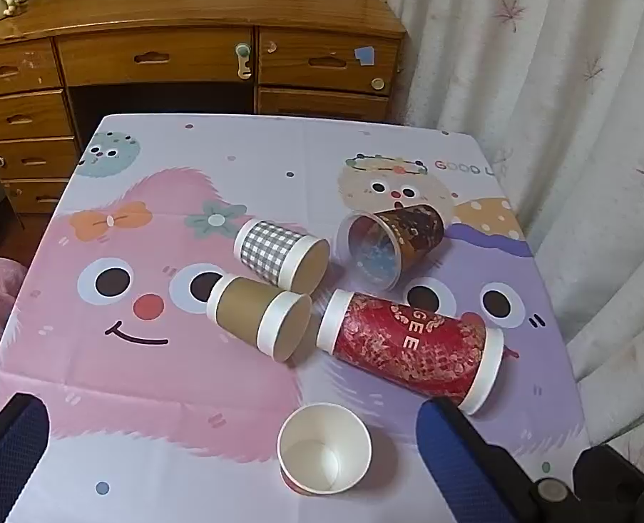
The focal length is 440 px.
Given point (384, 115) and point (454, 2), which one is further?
point (384, 115)

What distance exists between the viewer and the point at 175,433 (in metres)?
0.379

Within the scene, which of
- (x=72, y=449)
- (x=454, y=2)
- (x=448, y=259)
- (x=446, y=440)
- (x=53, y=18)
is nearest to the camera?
(x=446, y=440)

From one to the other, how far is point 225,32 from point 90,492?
1.015 m

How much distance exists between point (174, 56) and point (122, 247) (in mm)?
709

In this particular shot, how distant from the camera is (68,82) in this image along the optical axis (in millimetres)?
992

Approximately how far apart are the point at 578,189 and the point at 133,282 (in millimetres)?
598

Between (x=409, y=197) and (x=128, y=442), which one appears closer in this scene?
(x=128, y=442)

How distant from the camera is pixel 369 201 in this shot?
636 millimetres

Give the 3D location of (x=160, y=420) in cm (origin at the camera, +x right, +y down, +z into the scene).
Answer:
(-15.2, 15.6, 38.4)

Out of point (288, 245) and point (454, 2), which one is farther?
point (454, 2)

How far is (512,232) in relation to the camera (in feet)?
2.111

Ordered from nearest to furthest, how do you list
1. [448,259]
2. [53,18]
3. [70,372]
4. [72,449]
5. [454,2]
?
[72,449], [70,372], [448,259], [454,2], [53,18]

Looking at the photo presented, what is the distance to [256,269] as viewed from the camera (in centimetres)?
49.4

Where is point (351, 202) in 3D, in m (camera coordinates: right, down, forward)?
(0.043, -0.085, 0.629)

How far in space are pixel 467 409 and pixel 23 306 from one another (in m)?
0.506

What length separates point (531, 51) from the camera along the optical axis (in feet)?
1.993

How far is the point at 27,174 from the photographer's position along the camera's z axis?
1.195 meters

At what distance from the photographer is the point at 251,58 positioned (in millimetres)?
1027

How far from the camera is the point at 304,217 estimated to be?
594 millimetres

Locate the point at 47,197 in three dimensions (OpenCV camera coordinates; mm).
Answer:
(-932, -230, 1283)

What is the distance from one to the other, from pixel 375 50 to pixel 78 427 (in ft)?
3.457

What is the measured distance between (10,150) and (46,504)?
4.100 ft
